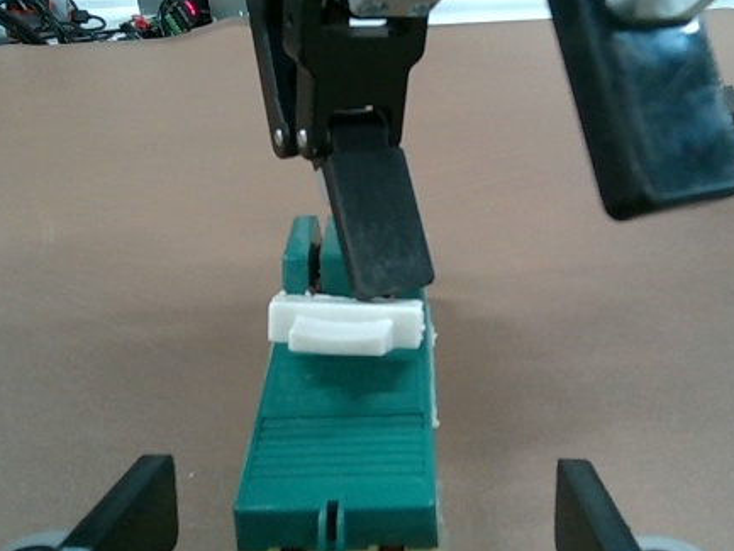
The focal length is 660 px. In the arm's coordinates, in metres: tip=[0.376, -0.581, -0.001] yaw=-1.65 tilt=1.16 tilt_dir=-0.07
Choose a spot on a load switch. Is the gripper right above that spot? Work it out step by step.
Load switch: pixel (343, 428)
Going straight down, the gripper lands at: (365, 496)
Offset right in the image ≈ -0.004 m
Offset up in the image ≈ 0.001 m
Image right, in the arm's axes = (cos(yaw), sin(yaw)) = (cos(-1.65), sin(-1.65)) = (-0.079, -0.997)
Image up, in the arm's axes = (-sin(yaw), cos(yaw)) = (0.997, -0.079)
Move = offset right · image right + offset up · image up = -0.004 · (-0.079, -0.997) + 0.001 · (0.997, -0.079) = (0.001, 0.004) m
Target = tip + move = (0.376, -0.581) + (0.001, 0.004) = (0.377, -0.577) m
Length of the move = √(0.001² + 0.004²) = 0.004 m
Lined up (within 0.02 m)? 0.004 < 0.02, so yes
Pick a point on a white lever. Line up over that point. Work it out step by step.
White lever: pixel (348, 322)
Going straight down, the gripper lands at: (365, 496)
Offset right in the image ≈ -0.004 m
Offset up in the image ≈ 0.024 m
Image right, in the arm's axes = (cos(yaw), sin(yaw)) = (cos(-1.65), sin(-1.65)) = (-0.079, -0.997)
Image up, in the arm's axes = (-sin(yaw), cos(yaw)) = (0.997, -0.079)
Move = offset right · image right + offset up · image up = -0.004 · (-0.079, -0.997) + 0.024 · (0.997, -0.079) = (0.024, 0.002) m
Target = tip + move = (0.376, -0.581) + (0.024, 0.002) = (0.400, -0.579) m
Length of the move = √(0.024² + 0.002²) = 0.024 m
Lined up before moving (within 0.02 m)? 0.024 ≥ 0.02, so no
